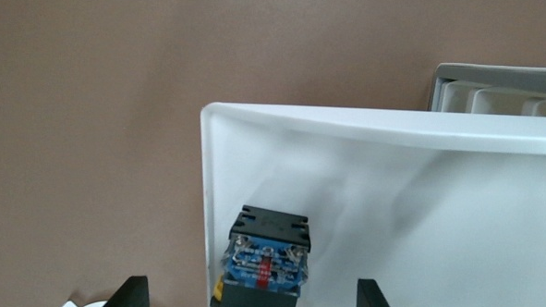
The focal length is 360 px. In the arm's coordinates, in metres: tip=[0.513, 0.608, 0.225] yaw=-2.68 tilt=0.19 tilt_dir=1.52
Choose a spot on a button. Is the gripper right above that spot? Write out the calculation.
Button: at (263, 272)
Going straight down, the gripper lands at: (255, 287)
Error right in the image ≈ 0.005 m
Error up in the image ≈ 0.017 m
Image right, in the arm's axes = (cos(yaw), sin(yaw)) = (cos(-2.68), sin(-2.68)) = (-0.895, -0.445)
Image up, in the arm's axes = (-sin(yaw), cos(yaw)) = (0.445, -0.895)
Move = error right × image right + error up × image up = 0.005 × (-0.895, -0.445) + 0.017 × (0.445, -0.895) = (0.003, -0.017) m
New position = tip + move = (0.513, 0.608) + (0.003, -0.017) = (0.516, 0.591) m
Length of the move = √(0.003² + (-0.017)²) = 0.017 m
Lined up (within 0.02 m)? 0.017 < 0.02, so yes
